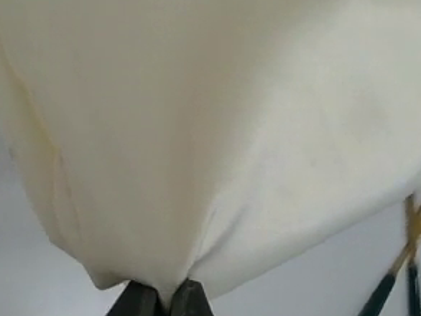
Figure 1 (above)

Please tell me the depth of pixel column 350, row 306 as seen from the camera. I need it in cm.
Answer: approximately 56.5 cm
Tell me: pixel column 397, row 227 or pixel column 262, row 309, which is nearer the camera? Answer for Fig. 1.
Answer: pixel column 262, row 309
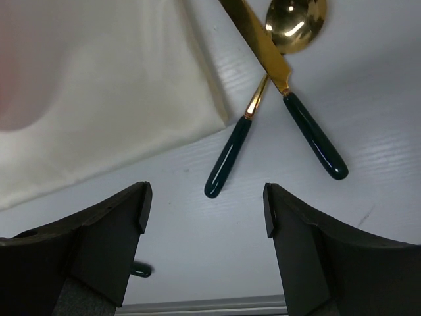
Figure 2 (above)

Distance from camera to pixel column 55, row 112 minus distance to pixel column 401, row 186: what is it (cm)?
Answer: approximately 7.1 cm
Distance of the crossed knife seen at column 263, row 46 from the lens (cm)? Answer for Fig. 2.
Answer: approximately 19.6 cm
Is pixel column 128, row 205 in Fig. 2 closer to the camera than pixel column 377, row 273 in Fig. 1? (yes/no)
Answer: yes
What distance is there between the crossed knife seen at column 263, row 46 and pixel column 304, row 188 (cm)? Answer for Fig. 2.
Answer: approximately 12.5 cm
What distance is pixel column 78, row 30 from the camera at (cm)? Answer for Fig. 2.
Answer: approximately 23.5 cm
